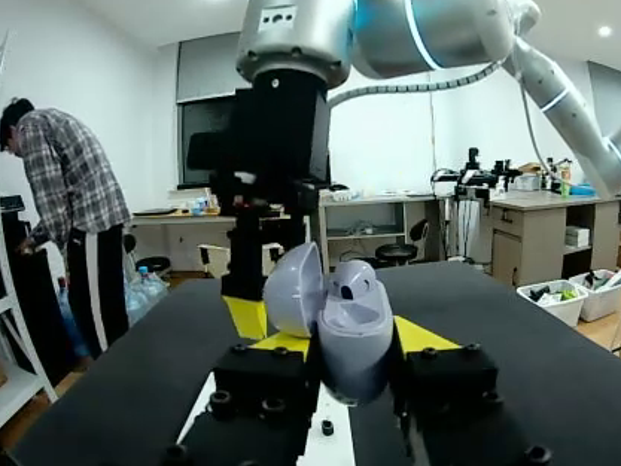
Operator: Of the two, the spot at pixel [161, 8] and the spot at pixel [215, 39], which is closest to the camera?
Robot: spot at pixel [161, 8]
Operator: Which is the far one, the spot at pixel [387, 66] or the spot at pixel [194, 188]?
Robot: spot at pixel [194, 188]
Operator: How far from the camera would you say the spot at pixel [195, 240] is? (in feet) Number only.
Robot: 10.0
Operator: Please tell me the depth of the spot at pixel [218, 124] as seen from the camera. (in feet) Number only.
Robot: 9.9
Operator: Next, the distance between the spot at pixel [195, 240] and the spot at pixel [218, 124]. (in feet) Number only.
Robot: 3.9
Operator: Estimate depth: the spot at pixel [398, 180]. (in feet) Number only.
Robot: 9.3
